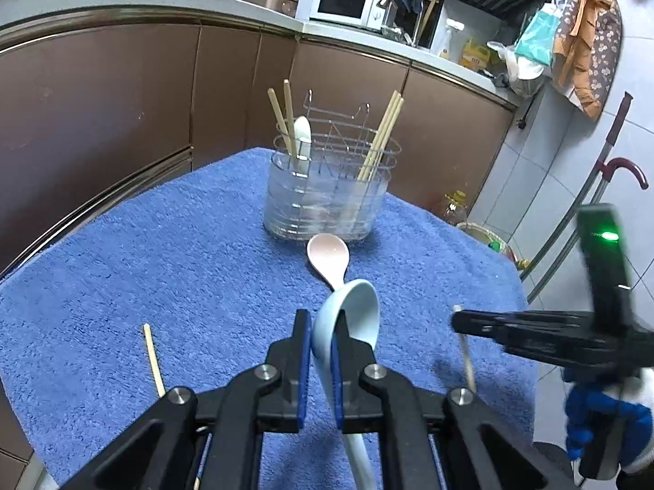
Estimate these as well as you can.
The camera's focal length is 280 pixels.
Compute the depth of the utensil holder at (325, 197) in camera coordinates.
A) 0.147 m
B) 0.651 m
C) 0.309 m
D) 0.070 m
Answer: C
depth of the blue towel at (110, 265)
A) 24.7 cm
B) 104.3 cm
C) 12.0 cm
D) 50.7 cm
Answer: A
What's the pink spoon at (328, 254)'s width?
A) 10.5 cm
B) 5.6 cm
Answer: B
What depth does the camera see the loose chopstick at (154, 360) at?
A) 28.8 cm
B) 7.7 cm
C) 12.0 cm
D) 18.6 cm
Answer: D
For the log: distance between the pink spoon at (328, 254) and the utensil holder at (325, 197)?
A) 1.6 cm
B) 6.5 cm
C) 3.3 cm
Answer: B
